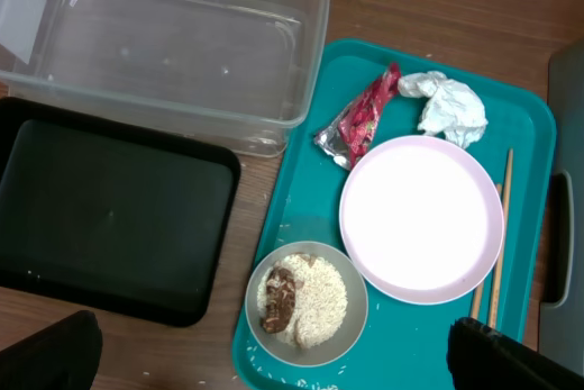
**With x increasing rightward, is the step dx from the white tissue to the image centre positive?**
no

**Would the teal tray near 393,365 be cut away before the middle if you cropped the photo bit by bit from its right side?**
yes

